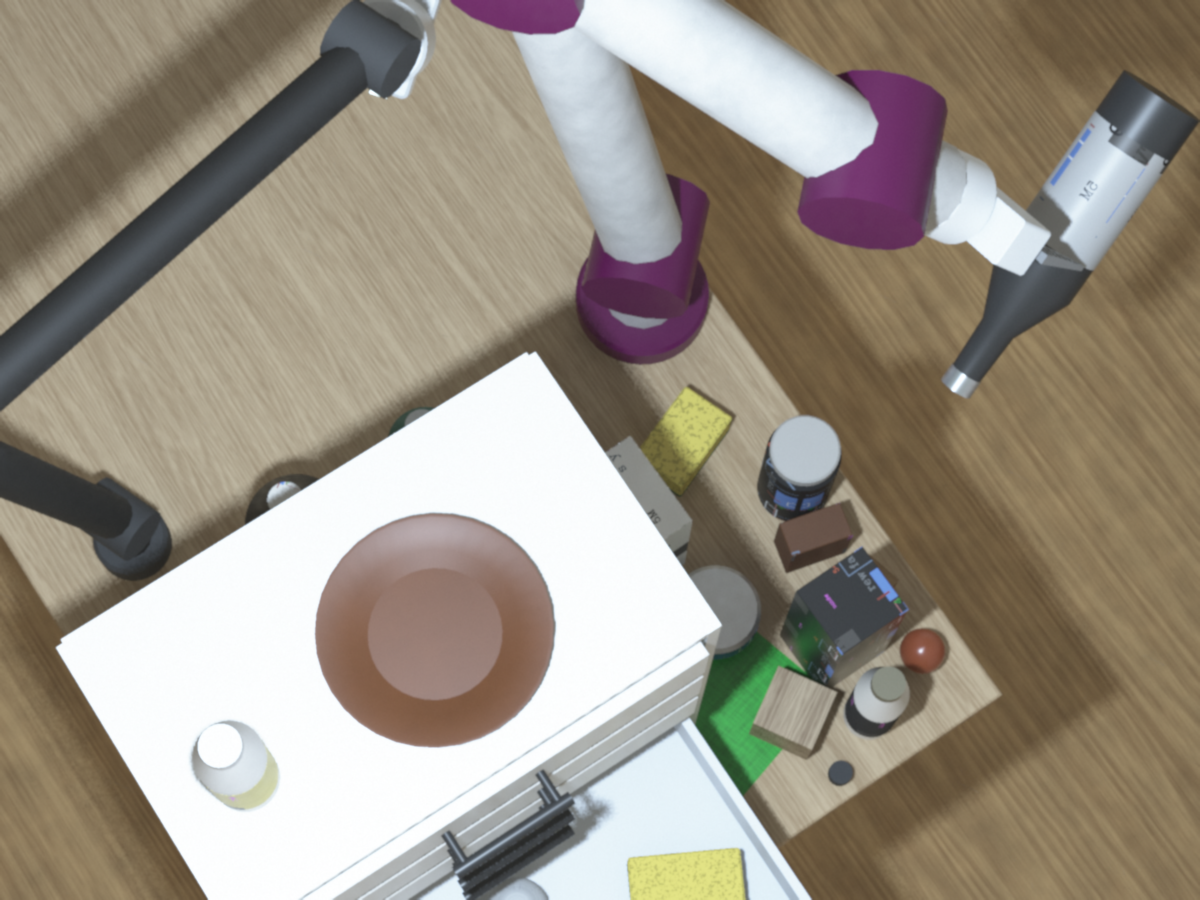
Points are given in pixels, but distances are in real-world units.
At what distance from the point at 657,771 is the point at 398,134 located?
0.71 m

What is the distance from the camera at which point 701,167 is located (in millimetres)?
3509

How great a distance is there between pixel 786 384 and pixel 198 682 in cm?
163.4

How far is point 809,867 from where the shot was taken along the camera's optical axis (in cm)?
324.2

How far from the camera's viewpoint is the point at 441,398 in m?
2.46

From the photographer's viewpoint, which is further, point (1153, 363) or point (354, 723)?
point (1153, 363)

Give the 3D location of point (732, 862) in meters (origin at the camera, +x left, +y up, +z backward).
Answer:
(-0.115, -0.359, -2.197)

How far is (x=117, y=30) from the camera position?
100.87 inches

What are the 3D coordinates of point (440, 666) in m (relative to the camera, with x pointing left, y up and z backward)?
(0.121, -0.164, -1.910)

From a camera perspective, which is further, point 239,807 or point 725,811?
point 725,811

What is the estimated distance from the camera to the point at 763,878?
2226 millimetres

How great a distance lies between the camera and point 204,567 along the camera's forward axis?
6.343ft

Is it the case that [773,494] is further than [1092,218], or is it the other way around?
[773,494]

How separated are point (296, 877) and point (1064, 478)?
1764mm

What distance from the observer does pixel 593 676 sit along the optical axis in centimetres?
191.3

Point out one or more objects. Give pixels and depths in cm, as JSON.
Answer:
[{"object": "plate", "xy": [433, 630], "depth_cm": 191.7}, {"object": "box", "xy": [842, 619], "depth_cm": 220.6}]

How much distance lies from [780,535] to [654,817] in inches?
11.92

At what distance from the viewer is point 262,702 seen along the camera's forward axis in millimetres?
1905
